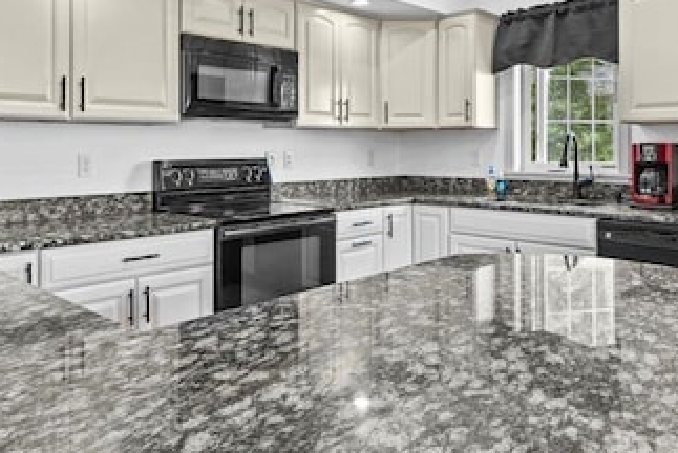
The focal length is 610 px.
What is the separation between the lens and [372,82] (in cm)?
409

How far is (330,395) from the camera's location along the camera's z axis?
2.52ft

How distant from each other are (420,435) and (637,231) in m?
2.68

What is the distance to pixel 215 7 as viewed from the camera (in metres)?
3.10

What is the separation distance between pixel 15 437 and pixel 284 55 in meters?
3.05

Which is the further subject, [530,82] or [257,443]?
[530,82]

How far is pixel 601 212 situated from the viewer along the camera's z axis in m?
3.10

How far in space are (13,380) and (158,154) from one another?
265 cm

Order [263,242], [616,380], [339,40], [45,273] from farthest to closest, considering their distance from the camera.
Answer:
[339,40], [263,242], [45,273], [616,380]

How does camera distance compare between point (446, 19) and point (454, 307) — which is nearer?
point (454, 307)

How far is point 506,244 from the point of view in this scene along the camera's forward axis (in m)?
3.56

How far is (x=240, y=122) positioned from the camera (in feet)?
12.0

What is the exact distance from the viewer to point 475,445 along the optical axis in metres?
0.64

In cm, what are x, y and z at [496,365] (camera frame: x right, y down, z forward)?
(22, 19, 87)

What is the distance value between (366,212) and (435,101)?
979 mm

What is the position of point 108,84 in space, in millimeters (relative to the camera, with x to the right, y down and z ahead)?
(-1058, -661, 2757)

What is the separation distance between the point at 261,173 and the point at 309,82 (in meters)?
0.64

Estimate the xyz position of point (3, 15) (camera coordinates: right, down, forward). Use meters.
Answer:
(-1.37, -0.87, 2.43)

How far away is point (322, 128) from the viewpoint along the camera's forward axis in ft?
13.1

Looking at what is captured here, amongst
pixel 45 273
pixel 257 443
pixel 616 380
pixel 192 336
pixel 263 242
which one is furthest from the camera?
pixel 263 242

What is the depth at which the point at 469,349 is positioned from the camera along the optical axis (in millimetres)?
938

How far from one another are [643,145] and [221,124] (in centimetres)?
243

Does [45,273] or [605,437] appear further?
[45,273]
